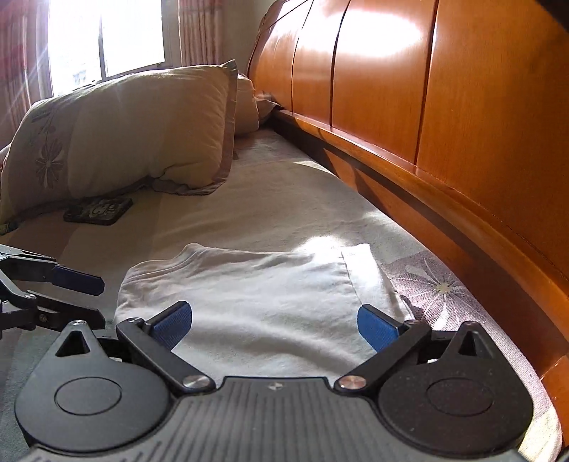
Farther one, the surface at (93, 55) or the surface at (146, 199)?
Answer: The surface at (93, 55), it's more distant.
For this photo, is the surface at (393, 50) or the surface at (95, 216) closer to the camera?
Answer: The surface at (393, 50) sits closer.
The surface at (122, 148) is how far from the camera? (in inches) Round it.
Answer: Looks like 17 inches.
Depth to the surface at (413, 198), please. (in inches) Round it.
Answer: About 13 inches from the camera.
